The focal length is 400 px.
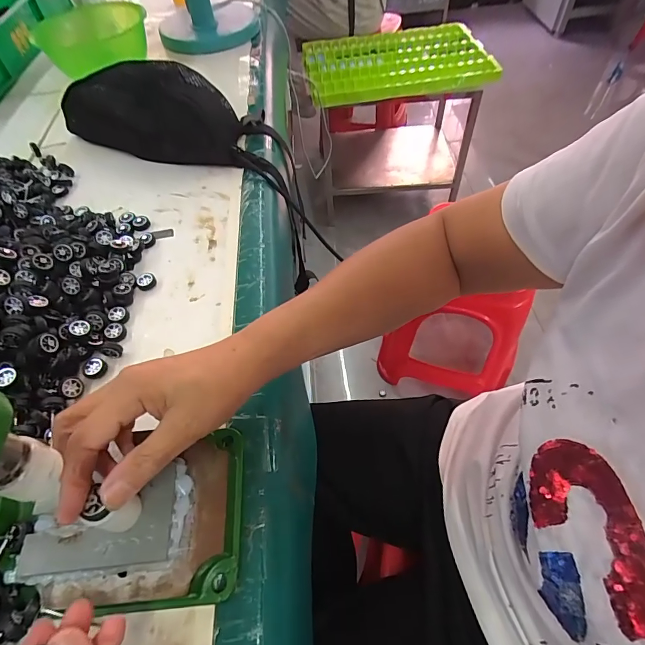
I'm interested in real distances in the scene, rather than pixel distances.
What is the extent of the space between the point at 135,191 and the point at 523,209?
471 millimetres

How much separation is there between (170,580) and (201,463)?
72 millimetres

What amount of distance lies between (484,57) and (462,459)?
1.442 meters

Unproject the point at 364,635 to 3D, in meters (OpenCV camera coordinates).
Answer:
(0.050, 0.374, 0.469)

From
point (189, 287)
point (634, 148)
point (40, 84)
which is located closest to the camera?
point (634, 148)

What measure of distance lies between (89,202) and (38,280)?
184mm

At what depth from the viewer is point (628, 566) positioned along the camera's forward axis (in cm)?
19.8

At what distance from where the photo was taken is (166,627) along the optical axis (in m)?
0.257

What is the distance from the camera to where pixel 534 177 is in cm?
27.0

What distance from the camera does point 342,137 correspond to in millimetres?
1711

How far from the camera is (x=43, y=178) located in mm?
530

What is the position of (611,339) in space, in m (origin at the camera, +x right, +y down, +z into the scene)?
(0.161, 0.010, 0.221)

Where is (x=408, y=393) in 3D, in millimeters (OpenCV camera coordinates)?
(254, 210, 1168)

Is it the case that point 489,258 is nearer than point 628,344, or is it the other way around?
point 628,344

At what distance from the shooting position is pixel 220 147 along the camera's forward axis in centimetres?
51.3

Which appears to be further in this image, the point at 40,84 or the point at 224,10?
the point at 224,10

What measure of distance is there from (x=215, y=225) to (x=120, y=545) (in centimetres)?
34.3

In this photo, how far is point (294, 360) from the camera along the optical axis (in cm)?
29.5

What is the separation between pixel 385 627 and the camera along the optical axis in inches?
18.64

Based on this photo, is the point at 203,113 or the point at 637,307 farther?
the point at 203,113

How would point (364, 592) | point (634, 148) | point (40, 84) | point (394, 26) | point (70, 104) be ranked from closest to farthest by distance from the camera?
1. point (634, 148)
2. point (364, 592)
3. point (70, 104)
4. point (40, 84)
5. point (394, 26)

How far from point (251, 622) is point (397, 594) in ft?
1.031

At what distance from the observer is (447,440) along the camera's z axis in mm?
465
